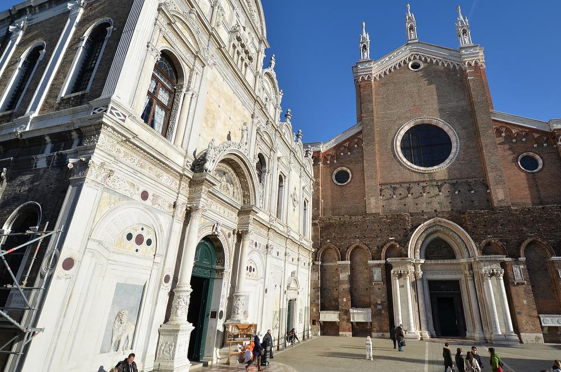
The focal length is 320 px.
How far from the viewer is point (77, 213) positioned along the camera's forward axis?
23.4 feet

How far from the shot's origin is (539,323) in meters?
17.1

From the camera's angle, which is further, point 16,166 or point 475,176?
point 475,176

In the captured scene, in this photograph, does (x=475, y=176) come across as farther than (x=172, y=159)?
Yes

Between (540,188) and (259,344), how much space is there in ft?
66.0

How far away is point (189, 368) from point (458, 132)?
22.2m

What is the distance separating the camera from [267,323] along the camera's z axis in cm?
1548

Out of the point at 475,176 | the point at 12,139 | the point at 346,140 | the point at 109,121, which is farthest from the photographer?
the point at 346,140

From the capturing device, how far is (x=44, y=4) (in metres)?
12.0

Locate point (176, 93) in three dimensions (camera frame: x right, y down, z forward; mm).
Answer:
(-3469, -3132, 11064)

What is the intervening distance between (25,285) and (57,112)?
441 cm

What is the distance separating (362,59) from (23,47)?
910 inches

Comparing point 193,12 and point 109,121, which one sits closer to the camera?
point 109,121

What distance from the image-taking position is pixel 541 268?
1811 cm

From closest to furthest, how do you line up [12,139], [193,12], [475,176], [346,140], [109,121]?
[109,121], [12,139], [193,12], [475,176], [346,140]

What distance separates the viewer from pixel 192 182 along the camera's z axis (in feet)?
35.1

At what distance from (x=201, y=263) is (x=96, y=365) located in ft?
15.6

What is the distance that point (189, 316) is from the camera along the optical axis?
12.9 meters

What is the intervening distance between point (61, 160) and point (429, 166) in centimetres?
2159

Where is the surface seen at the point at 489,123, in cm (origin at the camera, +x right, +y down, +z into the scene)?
(1469, -438, 2143)

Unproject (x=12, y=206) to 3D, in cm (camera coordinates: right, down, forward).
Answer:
(-636, 48, 827)

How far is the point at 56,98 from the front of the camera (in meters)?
9.42

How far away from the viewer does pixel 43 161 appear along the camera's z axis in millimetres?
8391
